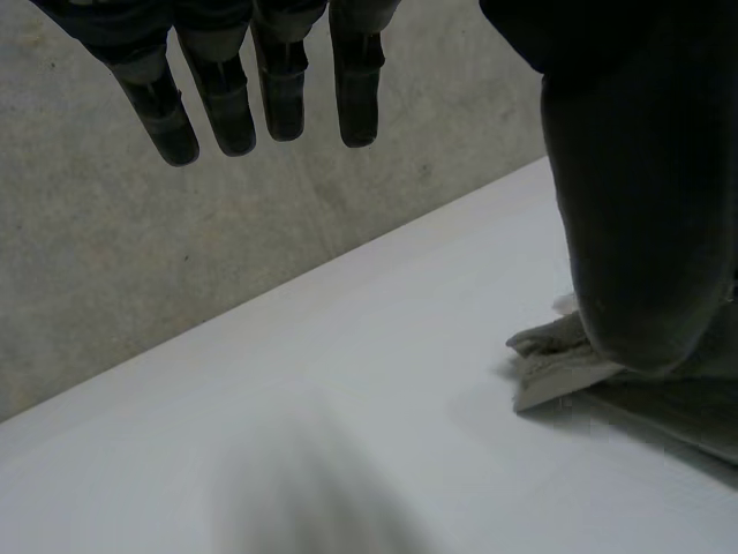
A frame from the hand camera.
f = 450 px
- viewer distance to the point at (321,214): 73.2 centimeters
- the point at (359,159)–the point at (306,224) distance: 13.8 centimeters
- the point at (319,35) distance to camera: 67.1 centimeters
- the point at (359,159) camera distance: 74.1 centimeters
